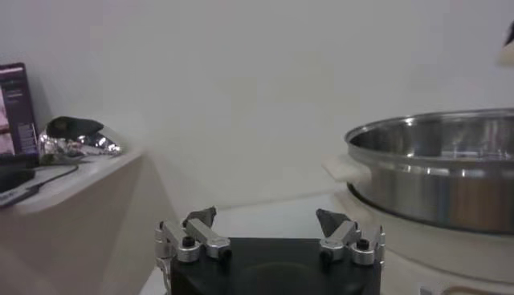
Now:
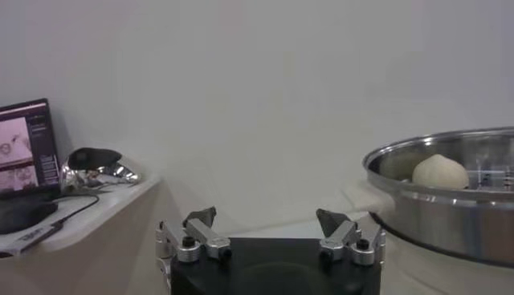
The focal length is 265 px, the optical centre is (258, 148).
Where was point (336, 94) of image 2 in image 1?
[324, 75]
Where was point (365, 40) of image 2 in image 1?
[356, 20]
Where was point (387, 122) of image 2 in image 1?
[372, 105]
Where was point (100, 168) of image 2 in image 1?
[81, 138]
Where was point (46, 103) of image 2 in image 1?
[22, 68]
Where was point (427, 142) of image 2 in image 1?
[408, 122]
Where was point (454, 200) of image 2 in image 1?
[429, 169]
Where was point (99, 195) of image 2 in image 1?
[79, 165]
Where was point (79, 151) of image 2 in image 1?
[59, 119]
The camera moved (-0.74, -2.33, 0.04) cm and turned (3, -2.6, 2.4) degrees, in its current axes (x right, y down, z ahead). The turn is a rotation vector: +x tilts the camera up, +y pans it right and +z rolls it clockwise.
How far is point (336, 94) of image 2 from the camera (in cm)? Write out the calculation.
Match in image 1: (324, 75)
Lens distortion: small
Without the rotation = (324, 75) rotated by (-3, 2.6, -2.4) degrees = (333, 86)
Parallax in y = 86 - 94 = -8 px, too small to triangulate
Depth by eye ≈ 66.6 cm
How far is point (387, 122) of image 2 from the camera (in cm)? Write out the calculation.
Match in image 1: (372, 105)
Lens distortion: small
Without the rotation = (372, 105) rotated by (-3, 2.6, -2.4) degrees = (384, 113)
Parallax in y = 113 - 122 = -9 px, too small to triangulate
Depth by eye ≈ 67.2 cm
